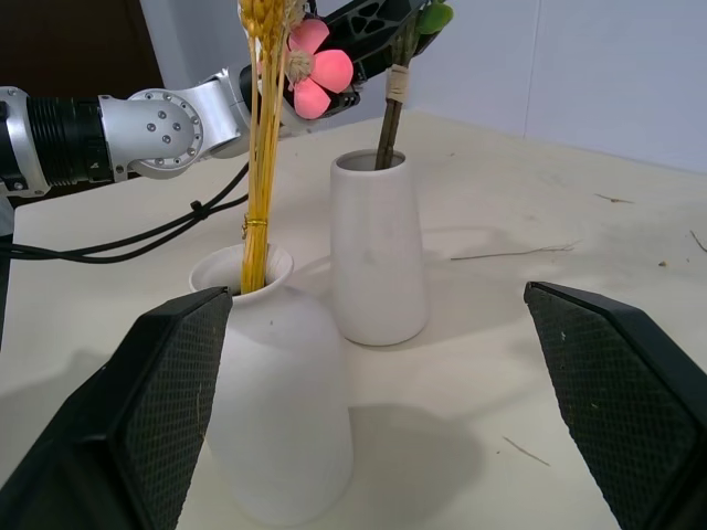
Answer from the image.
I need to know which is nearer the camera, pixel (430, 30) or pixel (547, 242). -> pixel (430, 30)
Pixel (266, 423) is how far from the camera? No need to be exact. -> 0.19 meters
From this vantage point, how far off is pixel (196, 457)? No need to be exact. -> 0.08 meters
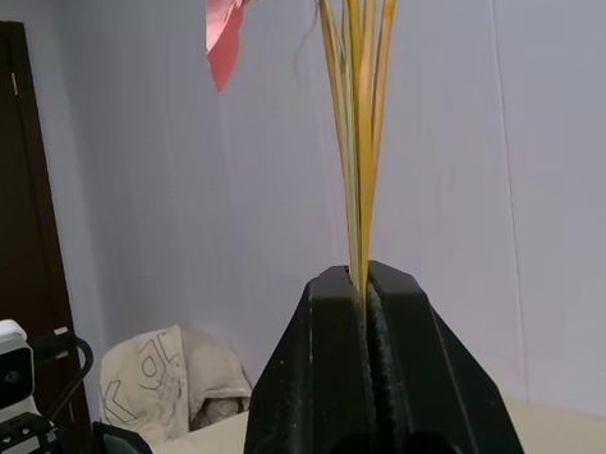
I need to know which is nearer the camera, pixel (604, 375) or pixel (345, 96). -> pixel (345, 96)
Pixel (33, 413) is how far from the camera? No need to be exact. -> 0.30 meters
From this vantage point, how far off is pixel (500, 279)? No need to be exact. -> 0.74 meters
